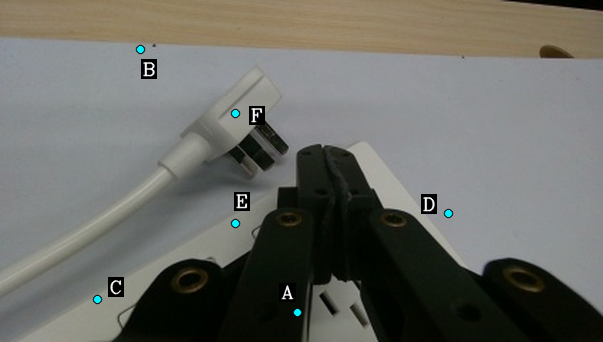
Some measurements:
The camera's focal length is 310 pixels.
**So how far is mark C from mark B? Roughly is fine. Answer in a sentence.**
distance from mark C to mark B is roughly 5 inches

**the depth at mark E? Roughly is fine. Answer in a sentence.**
Along the camera's viewing axis, mark E is 4 inches out.

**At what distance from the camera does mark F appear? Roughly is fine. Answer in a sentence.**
The estimated depth of mark F from the camera is 4 inches.

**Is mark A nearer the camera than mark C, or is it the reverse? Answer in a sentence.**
Comparing how far mark A and mark C are from the camera, the nearer is mark A.

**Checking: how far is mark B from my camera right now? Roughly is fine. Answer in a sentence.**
From the viewpoint of this photo, mark B is 6 inches away.

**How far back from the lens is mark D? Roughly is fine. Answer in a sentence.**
Looking through the camera, mark D is about 6 inches away.

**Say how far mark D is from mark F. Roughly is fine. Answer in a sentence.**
The direct distance between mark D and mark F works out to 5 inches.

